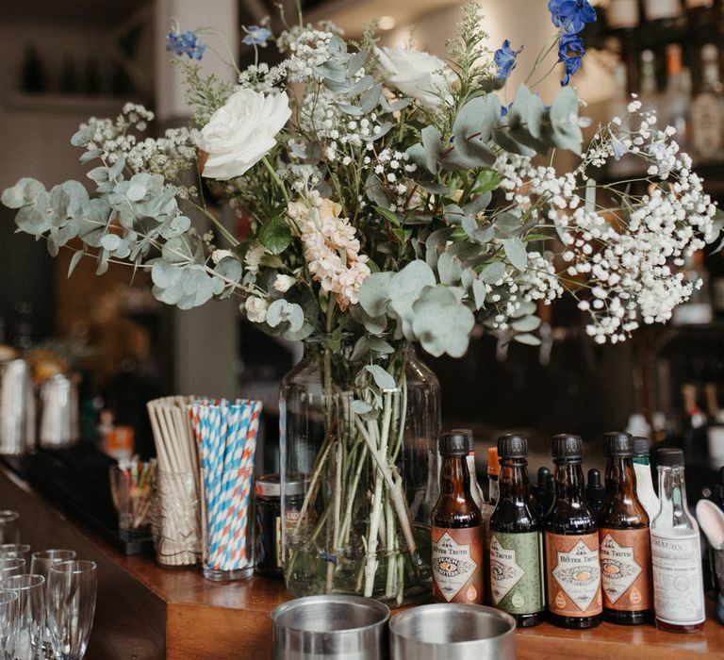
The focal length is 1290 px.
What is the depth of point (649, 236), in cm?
111.3
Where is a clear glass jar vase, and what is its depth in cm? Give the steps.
Pixel: (359, 469)
Edge pixels: (359, 338), (361, 595)
Size in pixels = sqrt((361 - 359)^2 + (595 - 338)^2) = 257 px
Real size: about 23.7 cm
Depth = focal length * real size / size in pixels = 1290 * 23.7 / 257 = 119.0 cm
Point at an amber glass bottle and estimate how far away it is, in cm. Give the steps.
Pixel: (571, 544)
Edge pixels: (566, 435), (577, 627)
Size in pixels = sqrt((577 - 566)^2 + (627 - 435)^2) = 192 px
Real size: about 16.5 cm
Depth = focal length * real size / size in pixels = 1290 * 16.5 / 192 = 110.9 cm
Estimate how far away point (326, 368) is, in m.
1.200
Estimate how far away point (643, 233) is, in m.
1.114
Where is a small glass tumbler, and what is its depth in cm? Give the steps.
Pixel: (227, 524)
Edge pixels: (227, 470), (227, 580)
Size in pixels = 580 - 470 = 110 px
Real size: about 11.0 cm
Depth = focal length * real size / size in pixels = 1290 * 11.0 / 110 = 129.0 cm
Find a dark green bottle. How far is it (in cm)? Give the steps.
Pixel: (515, 540)
Edge pixels: (509, 435), (520, 627)
Size in pixels = sqrt((520 - 509)^2 + (627 - 435)^2) = 192 px
Real size: about 16.7 cm
Depth = focal length * real size / size in pixels = 1290 * 16.7 / 192 = 112.2 cm
